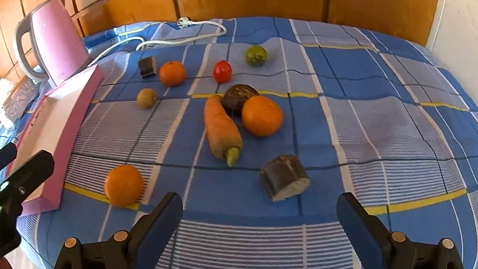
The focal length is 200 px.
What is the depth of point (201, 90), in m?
0.256
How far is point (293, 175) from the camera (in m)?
0.137
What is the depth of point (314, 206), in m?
0.145
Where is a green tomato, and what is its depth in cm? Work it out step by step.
Position in the image: (256, 56)
Edges: (244, 56), (267, 56)
Size in pixels = 267 - 244 = 23 px
Actual size: about 3.3 cm
Depth = focal length * actual size / size in pixels = 200 * 3.3 / 23 = 28.7 cm
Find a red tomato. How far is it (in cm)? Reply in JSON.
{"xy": [222, 71], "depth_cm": 25.1}
